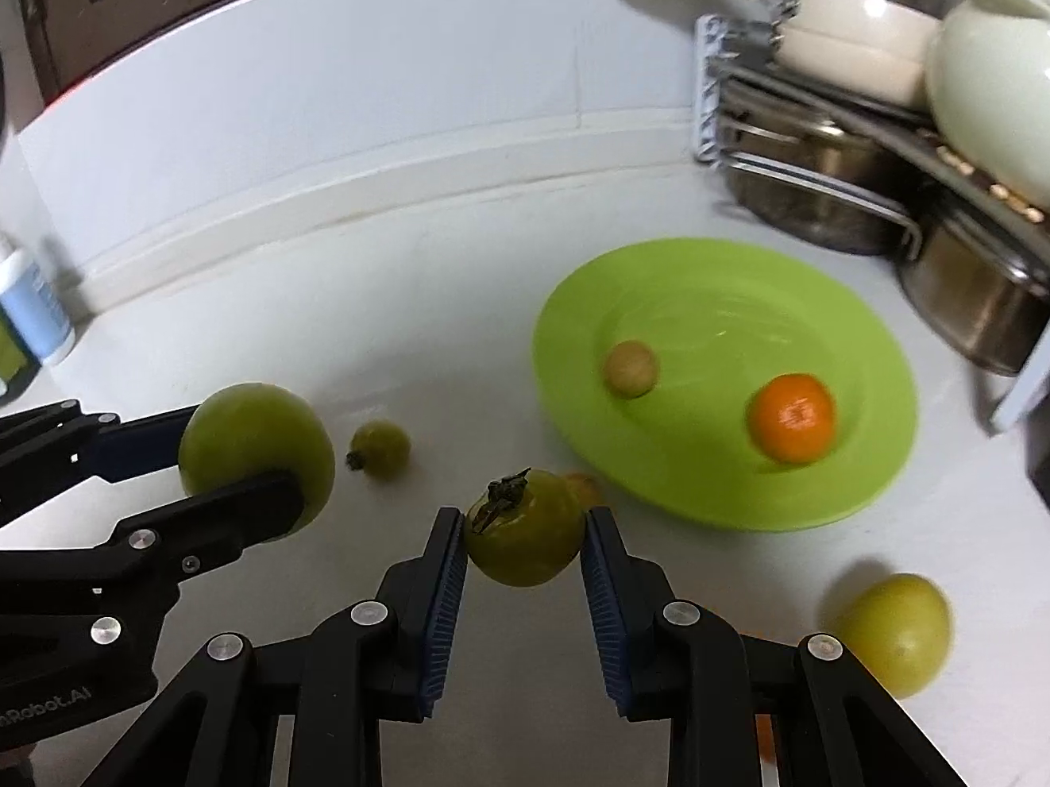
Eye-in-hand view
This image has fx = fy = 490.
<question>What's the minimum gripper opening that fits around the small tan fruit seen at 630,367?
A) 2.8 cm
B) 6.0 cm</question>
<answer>A</answer>
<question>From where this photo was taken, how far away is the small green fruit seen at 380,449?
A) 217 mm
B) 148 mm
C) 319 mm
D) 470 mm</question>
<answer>A</answer>
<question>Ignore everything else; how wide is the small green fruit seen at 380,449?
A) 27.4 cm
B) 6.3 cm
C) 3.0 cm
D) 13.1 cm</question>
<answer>C</answer>
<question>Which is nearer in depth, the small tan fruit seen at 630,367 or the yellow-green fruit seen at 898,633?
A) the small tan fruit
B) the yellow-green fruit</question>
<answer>B</answer>
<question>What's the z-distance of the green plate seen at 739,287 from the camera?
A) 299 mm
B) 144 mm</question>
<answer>A</answer>
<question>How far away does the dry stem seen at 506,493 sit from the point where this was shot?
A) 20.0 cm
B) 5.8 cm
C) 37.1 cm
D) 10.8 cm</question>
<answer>D</answer>
